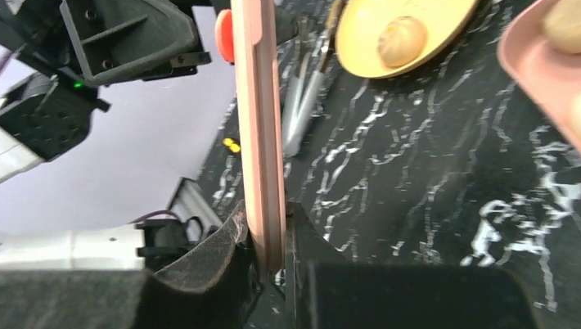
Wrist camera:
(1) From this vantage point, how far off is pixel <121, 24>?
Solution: 20.1 centimetres
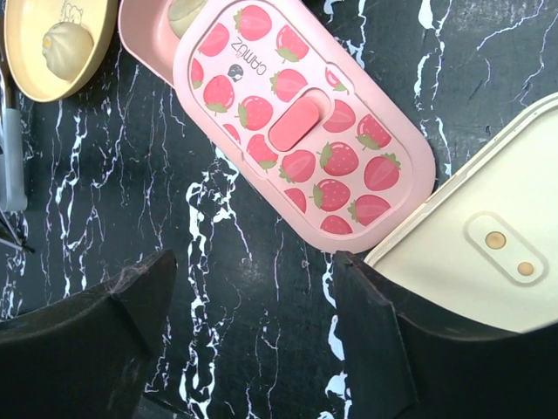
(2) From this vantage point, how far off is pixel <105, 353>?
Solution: 8.4 centimetres
